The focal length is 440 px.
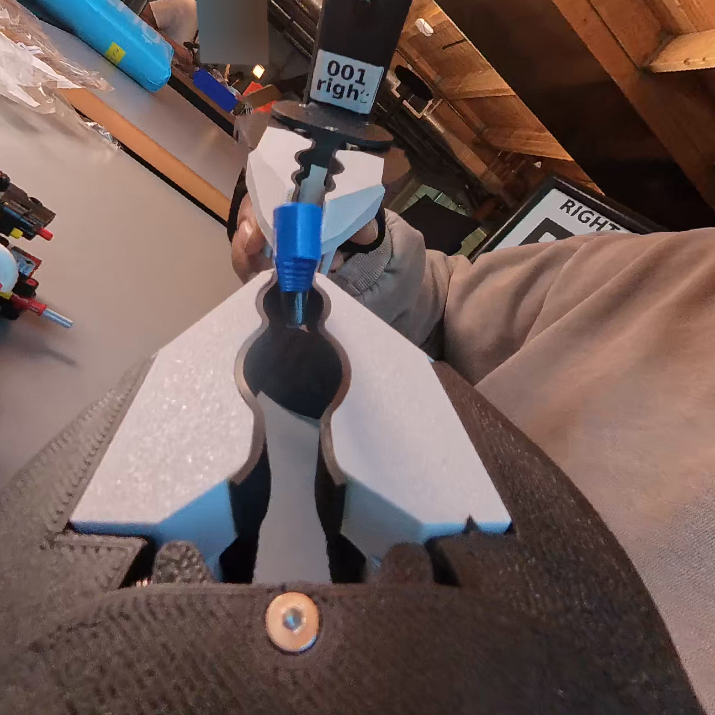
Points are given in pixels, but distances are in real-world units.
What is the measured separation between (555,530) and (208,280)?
441 mm

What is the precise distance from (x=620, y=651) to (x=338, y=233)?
142mm

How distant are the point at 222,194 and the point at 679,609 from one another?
66.1 cm

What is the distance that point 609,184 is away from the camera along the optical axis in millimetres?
4571

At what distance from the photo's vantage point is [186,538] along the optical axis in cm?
6.5

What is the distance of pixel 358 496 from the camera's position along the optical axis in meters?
0.072

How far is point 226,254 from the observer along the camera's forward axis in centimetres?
56.6

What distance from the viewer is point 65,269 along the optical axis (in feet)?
0.915

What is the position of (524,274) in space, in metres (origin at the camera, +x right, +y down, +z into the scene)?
(0.137, -0.075, 0.395)

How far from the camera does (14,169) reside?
32.3cm

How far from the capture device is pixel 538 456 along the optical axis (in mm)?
82

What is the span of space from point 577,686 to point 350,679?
0.076 ft

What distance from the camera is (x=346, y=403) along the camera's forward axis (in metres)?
0.086

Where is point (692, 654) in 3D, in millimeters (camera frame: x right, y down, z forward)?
(127, 112, 205)

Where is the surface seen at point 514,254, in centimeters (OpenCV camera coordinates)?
(13.7, -9.7, 41.7)

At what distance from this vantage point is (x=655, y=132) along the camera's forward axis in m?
3.926

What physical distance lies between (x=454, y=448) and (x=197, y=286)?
1.282 ft

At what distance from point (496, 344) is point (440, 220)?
110.2cm
